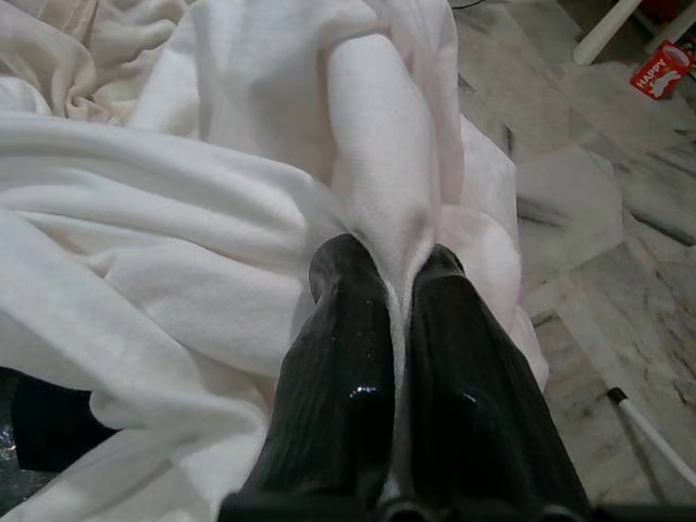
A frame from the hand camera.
I want the one farther from the camera, pixel (591,295) or pixel (296,317). Reply in plain English. I think pixel (591,295).
Is pixel (261,196) further back in the scene than pixel (641,216)? Write 1 for yes and 0 for no. 0
Give the 3D distance separating pixel (663,321) and pixel (261,196). Reply in plain English. That's roughly 1213 mm.
Estimate how far from the lens pixel (165,378) is. Reply in plain English. Approximately 95 mm.
What depth would a depth sensor at the camera report for pixel (194,165)? Reply in plain English. Maybe 109 mm.
Taking 600 mm as the threshold, is pixel (663,321) beyond it from the camera? Write 1 for yes and 0 for no. 1
